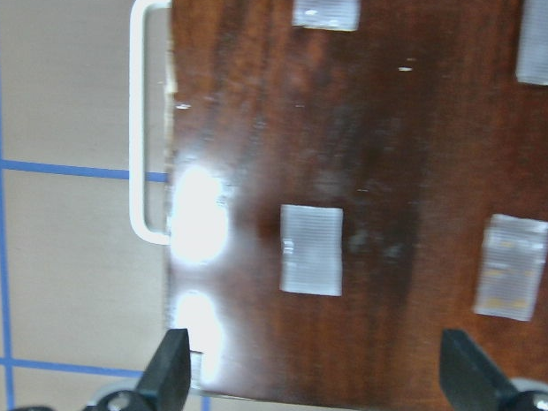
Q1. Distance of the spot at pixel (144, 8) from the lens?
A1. Approx. 42.0 centimeters.

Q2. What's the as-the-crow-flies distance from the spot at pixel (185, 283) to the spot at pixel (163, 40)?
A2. Approx. 28.6 centimeters.

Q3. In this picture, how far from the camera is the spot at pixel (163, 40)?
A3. Approx. 42.6 centimeters.

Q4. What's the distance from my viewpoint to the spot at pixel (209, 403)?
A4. Approx. 50.7 centimeters.

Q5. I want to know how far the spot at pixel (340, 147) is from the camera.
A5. Approx. 23.6 centimeters.

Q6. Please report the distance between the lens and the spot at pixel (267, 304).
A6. Approx. 25.2 centimeters.

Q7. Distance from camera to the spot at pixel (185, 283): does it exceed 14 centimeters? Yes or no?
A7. Yes.

